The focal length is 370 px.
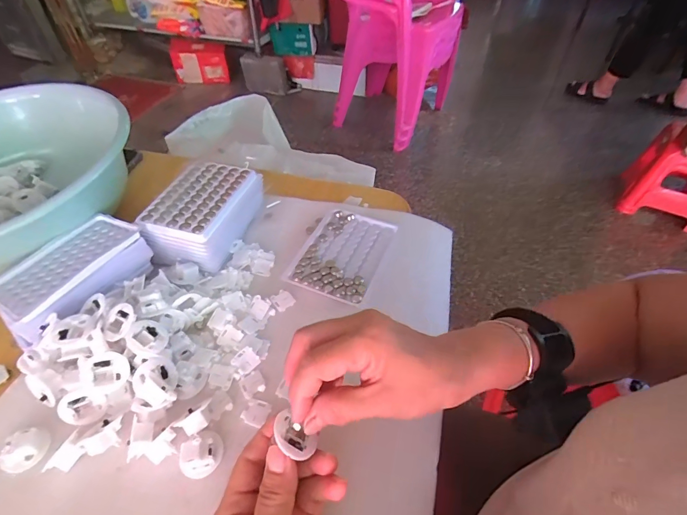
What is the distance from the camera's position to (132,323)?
32.2 centimetres

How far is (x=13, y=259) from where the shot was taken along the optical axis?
402mm

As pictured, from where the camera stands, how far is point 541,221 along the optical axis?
1.57m

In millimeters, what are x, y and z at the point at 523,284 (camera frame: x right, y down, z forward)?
(642, 96, 1340)

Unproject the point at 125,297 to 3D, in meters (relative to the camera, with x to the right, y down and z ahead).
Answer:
(-0.208, 0.038, 0.357)

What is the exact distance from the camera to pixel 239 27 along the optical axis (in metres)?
2.29

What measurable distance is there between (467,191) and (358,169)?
1146mm

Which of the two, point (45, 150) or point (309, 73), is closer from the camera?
point (45, 150)

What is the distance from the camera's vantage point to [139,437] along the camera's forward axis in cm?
28.4

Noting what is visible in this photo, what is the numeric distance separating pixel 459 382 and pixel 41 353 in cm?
34.3

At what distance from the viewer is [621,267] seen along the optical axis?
1.41 meters

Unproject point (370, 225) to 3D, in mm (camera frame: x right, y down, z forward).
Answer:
(34, -40, 461)

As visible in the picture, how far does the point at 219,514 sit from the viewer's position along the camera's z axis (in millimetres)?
227

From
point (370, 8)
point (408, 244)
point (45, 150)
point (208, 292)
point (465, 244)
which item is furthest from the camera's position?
point (370, 8)

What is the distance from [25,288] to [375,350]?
13.66 inches

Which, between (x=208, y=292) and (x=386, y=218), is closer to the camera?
(x=208, y=292)

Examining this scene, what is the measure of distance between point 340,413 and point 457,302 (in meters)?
1.11

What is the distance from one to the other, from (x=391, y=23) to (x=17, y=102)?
152.7 cm

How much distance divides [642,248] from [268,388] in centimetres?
172.3

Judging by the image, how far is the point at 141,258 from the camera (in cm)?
38.4

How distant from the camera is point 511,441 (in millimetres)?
401

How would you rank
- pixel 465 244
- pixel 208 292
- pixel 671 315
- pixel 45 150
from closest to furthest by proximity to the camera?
pixel 671 315 → pixel 208 292 → pixel 45 150 → pixel 465 244
